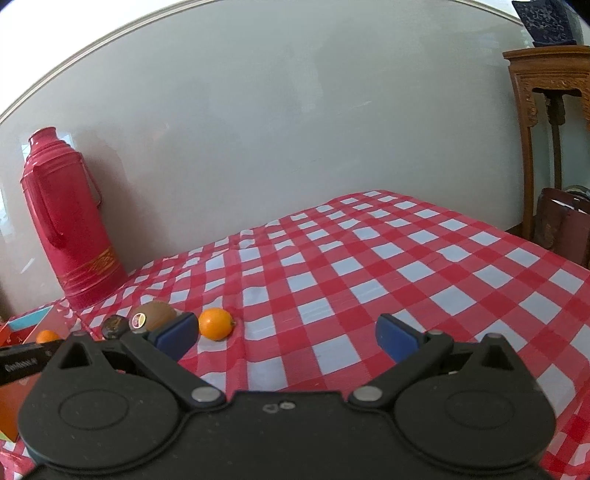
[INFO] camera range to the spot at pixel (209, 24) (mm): 416
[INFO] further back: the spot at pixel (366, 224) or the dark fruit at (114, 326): spot at pixel (366, 224)
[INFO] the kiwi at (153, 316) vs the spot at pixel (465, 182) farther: spot at pixel (465, 182)
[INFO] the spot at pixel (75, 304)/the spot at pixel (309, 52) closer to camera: spot at pixel (75, 304)
